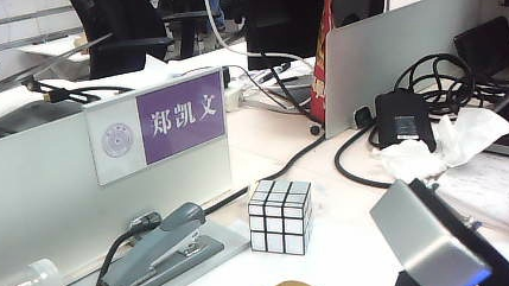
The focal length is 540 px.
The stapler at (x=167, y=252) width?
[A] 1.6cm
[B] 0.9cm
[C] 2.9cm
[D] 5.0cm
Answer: D
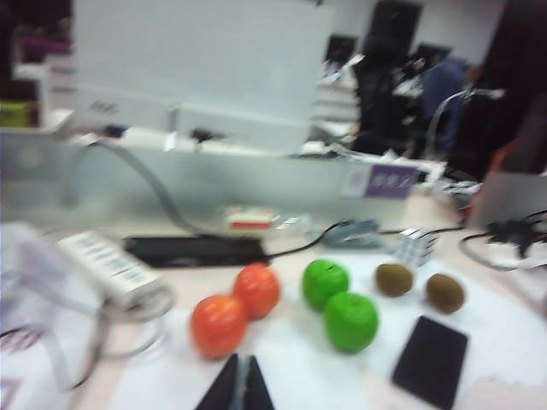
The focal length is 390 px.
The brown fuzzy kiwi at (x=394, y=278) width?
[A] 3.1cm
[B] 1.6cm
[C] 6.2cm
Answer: C
